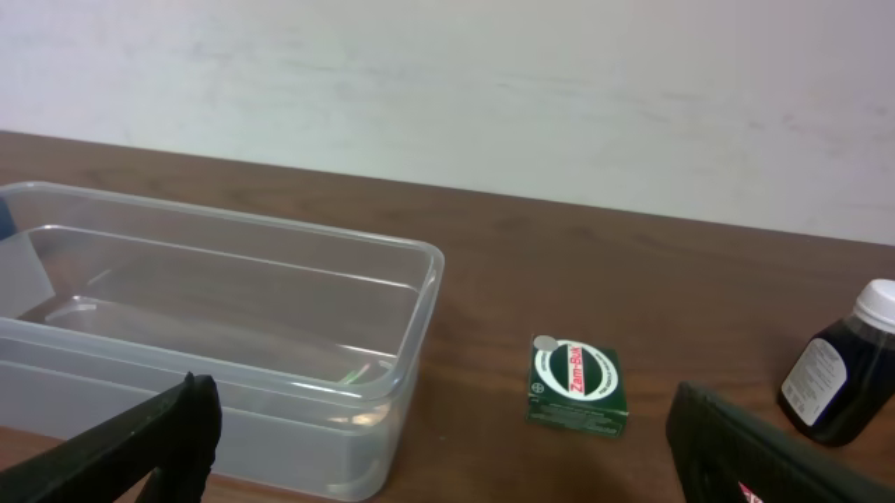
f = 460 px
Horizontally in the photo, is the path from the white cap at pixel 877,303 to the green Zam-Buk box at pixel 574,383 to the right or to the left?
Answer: left
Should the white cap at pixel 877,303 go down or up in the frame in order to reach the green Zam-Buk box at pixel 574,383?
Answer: down
